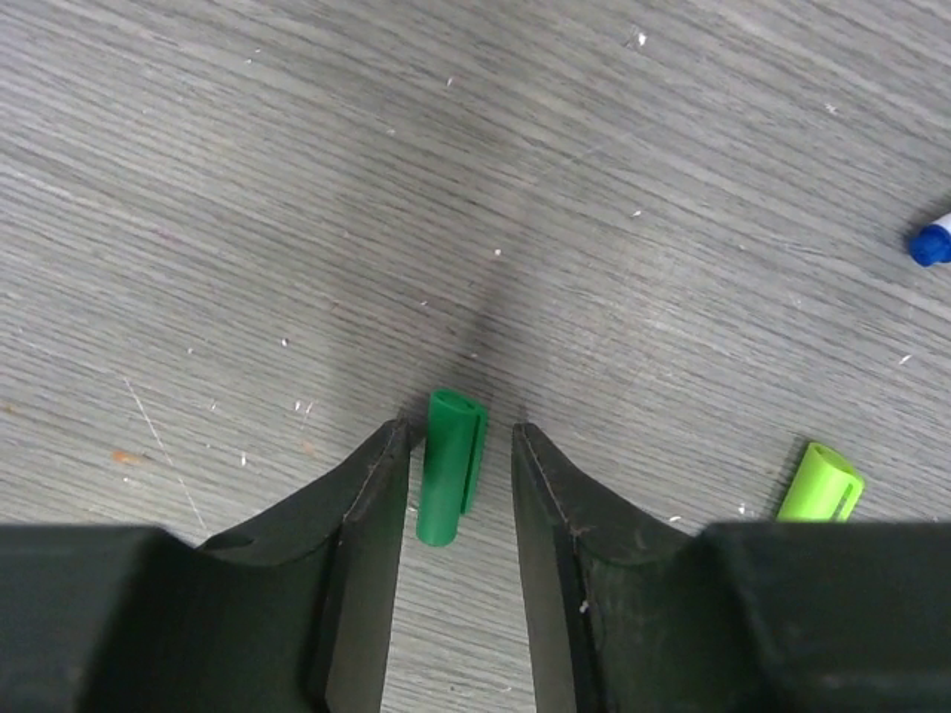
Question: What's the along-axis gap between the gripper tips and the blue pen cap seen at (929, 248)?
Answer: 2.1 centimetres

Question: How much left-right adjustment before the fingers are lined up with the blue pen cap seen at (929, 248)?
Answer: 10.6 centimetres to the right

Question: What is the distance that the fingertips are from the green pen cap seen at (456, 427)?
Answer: 0.7 centimetres

